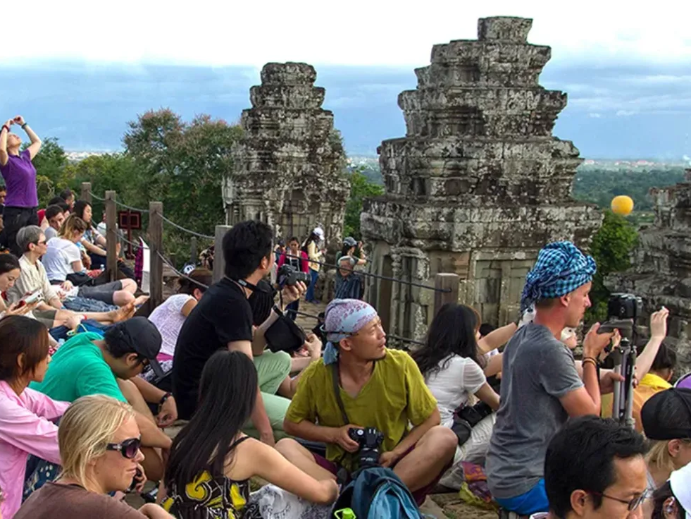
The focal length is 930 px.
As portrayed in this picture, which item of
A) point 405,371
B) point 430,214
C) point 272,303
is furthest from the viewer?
point 430,214

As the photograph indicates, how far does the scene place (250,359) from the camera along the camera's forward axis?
13.1 feet

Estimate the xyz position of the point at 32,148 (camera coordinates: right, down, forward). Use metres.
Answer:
(-3.27, -1.16, 9.61)

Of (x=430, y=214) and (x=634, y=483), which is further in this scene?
(x=430, y=214)

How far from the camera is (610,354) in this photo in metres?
5.04

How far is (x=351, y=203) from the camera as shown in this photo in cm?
4065

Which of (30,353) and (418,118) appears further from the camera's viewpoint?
(418,118)

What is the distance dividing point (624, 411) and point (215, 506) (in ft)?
6.16

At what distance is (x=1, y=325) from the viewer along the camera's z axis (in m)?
4.09

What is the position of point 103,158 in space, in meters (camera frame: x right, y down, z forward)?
(-12.37, -5.16, 47.10)

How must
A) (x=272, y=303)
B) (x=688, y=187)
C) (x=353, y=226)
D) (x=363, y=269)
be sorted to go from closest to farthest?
(x=272, y=303) → (x=688, y=187) → (x=363, y=269) → (x=353, y=226)

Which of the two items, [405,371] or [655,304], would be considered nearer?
[405,371]

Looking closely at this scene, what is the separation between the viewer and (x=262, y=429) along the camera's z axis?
4642 millimetres

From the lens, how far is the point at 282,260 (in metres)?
12.6

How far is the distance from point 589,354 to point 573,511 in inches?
50.6

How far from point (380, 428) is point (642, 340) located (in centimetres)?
266

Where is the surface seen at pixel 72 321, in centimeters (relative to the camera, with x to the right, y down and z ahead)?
(-200, 45, 675)

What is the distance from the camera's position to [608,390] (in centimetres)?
451

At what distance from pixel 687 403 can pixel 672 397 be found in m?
0.06

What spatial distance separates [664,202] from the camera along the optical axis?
9739 millimetres

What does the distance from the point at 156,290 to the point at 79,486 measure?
205 inches

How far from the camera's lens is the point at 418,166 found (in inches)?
325

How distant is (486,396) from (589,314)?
27.4 meters
